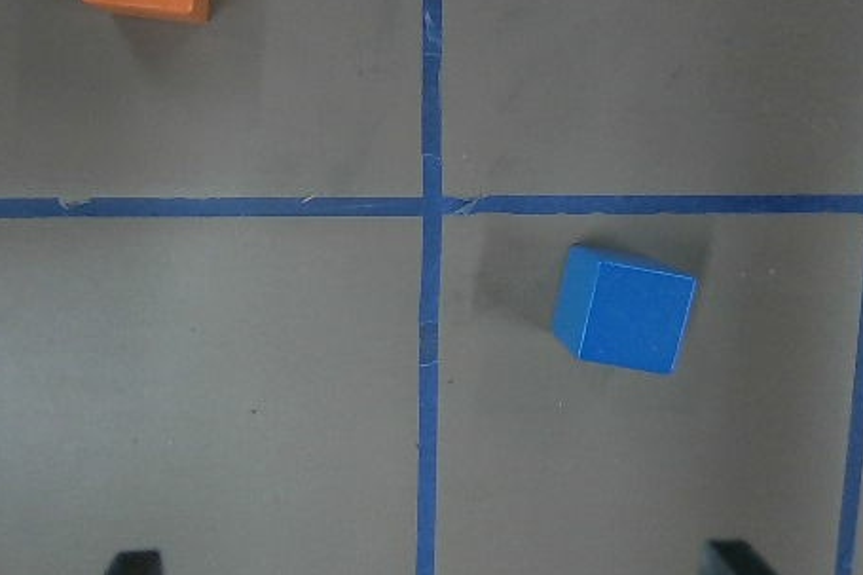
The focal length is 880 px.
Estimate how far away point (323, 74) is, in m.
0.444
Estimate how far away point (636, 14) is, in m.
0.445
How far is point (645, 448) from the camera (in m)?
0.481
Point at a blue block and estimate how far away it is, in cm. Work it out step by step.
Position in the image: (624, 304)
Endpoints: (558, 296), (685, 324)
Size in the image = √((685 - 558)² + (324 - 296)²) = 130 px
Actual size ≈ 6.4 cm
Distance = focal length × actual size / size in the image = 880 × 6.4 / 130 = 43.3 cm
